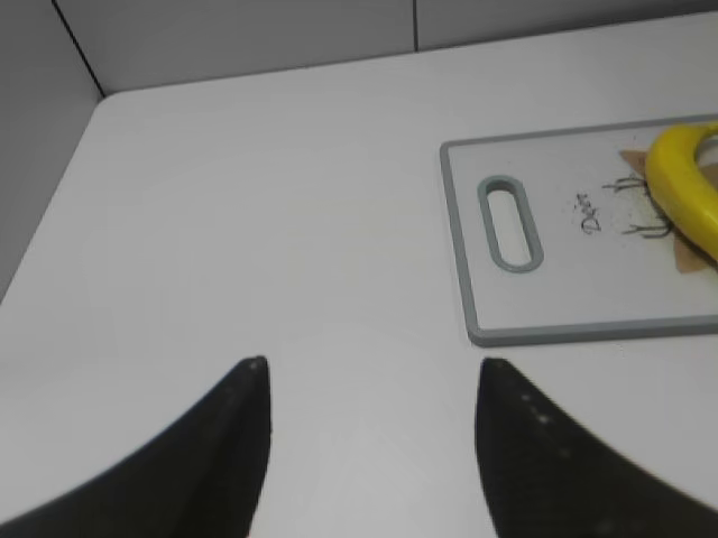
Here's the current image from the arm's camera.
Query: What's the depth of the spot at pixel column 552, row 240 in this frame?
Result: approximately 44.8 centimetres
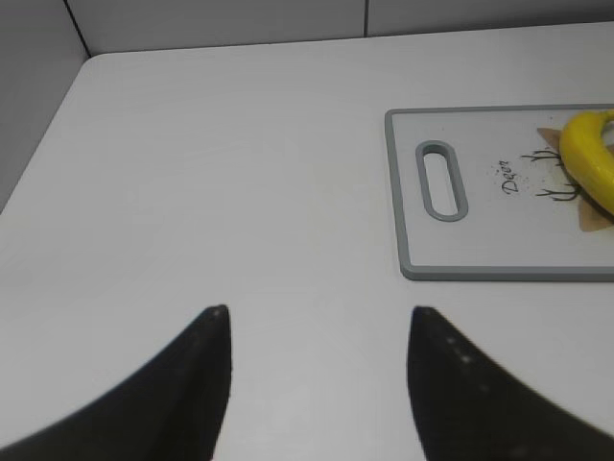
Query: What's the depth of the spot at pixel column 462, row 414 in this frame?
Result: approximately 8.2 centimetres
